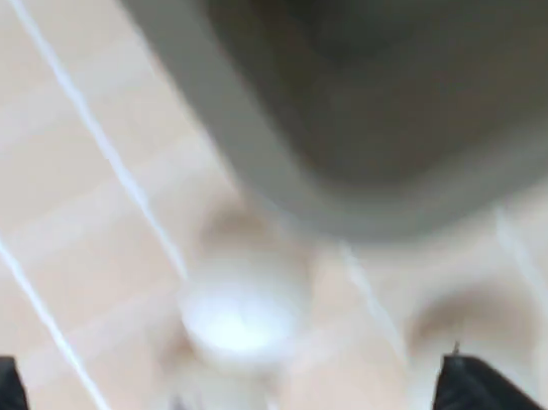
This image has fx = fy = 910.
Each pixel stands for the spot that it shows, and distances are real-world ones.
1. distance the point at column 241, row 180 and the point at column 86, row 374
No need to be exact.
About 5 inches
2. the point at column 396, row 149 vs the point at column 180, row 210, which is further away
The point at column 180, row 210
3. camera to the point at column 88, row 98 distance pls
No need to be exact.
About 11 inches
4. What's the camera depth reading for the point at column 86, row 374? No need to be exact.
About 12 inches
